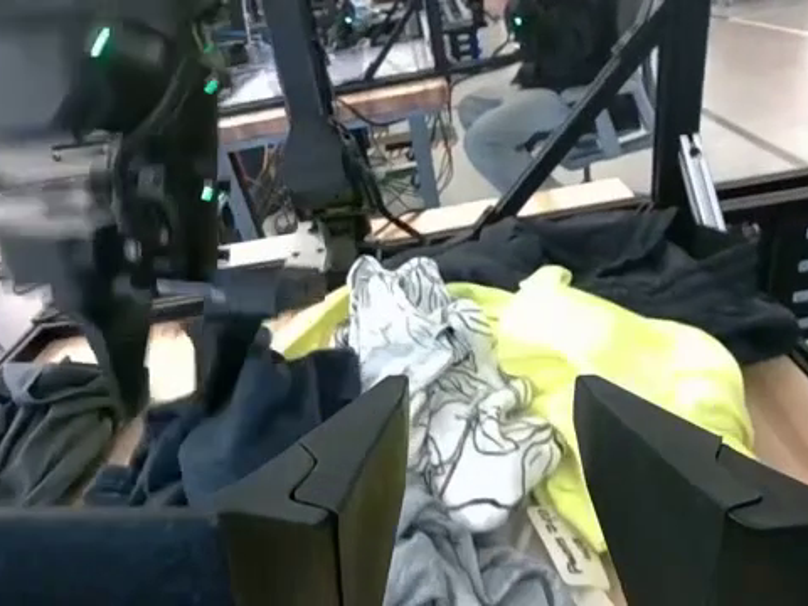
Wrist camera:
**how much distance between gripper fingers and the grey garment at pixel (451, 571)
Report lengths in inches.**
7.5 inches

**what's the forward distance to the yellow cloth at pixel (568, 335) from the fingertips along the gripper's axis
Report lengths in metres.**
0.209 metres

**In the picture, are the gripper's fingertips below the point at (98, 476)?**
no

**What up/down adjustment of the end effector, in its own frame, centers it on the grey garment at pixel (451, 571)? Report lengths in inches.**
down by 6.1 inches

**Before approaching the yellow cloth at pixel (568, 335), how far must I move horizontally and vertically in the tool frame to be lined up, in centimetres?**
right by 6.0 centimetres, down by 7.3 centimetres

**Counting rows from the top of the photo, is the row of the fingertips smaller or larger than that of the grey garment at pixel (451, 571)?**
smaller

